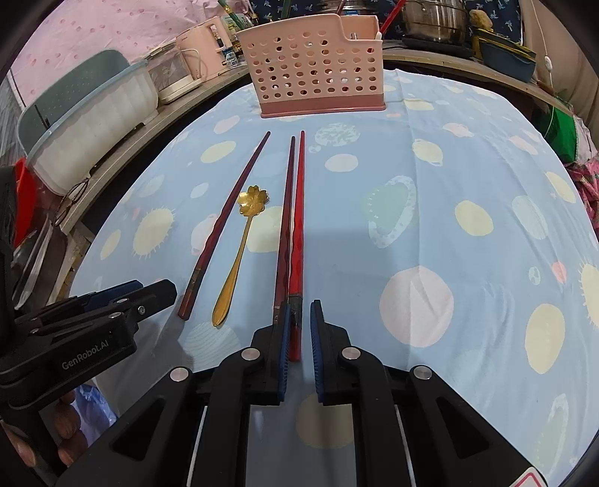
The depth of point [220, 106] is 40.3 cm.
With point [474, 326] set to zero depth, point [373, 70] sits at 12.2 cm.
The camera is separated from point [219, 345] by 13.1 cm.
Point [271, 394] lies at roughly 6.0 cm from the camera.
Taking depth into account, point [219, 345] and point [474, 326] are 15.5 cm apart.
